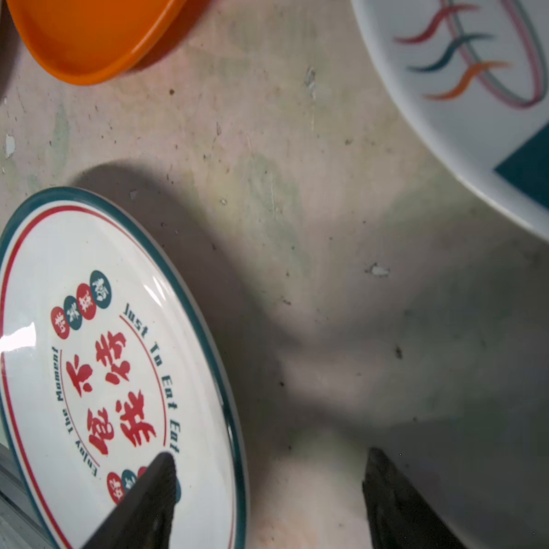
1. Would the hand remain short of the orange plate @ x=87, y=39 following a 6.9 cm forward move along its axis?
yep
2. What horizontal-and-vertical displacement aligns the gripper with the orange plate?
left 6.9 cm, then up 11.5 cm
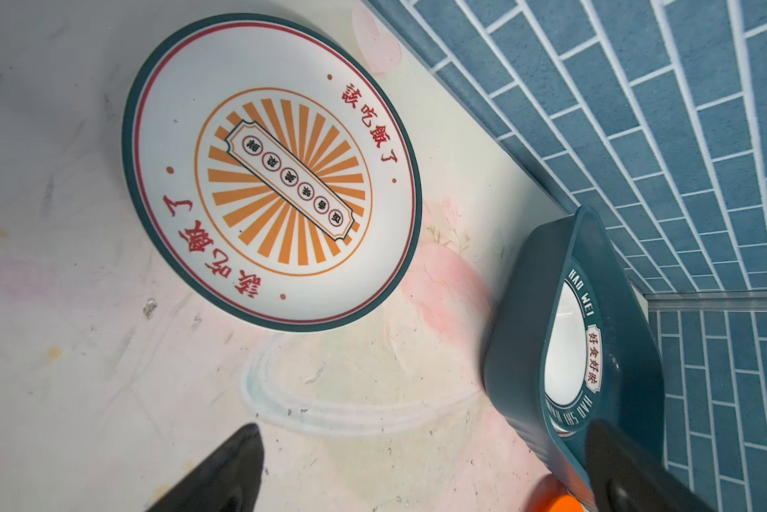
3. Would the hand remain short of the plate @ x=273, y=173 following a 10 cm forward move along its axis?
yep
4. What horizontal-and-vertical displacement aligns the gripper with the plate @ x=273, y=173?
left 9.1 cm, then up 3.2 cm
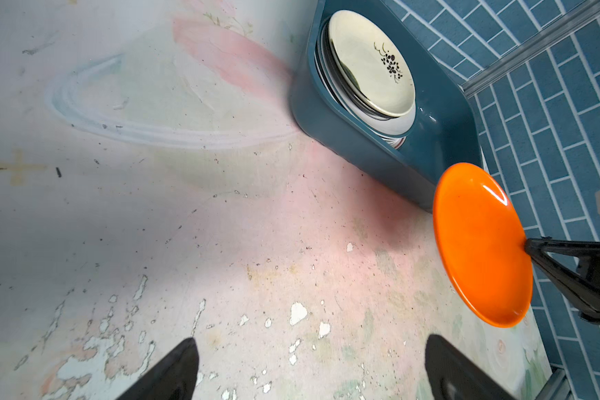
5. Would the hand remain short of the orange plate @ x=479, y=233 following a 30 cm forward move along its axis?
nope
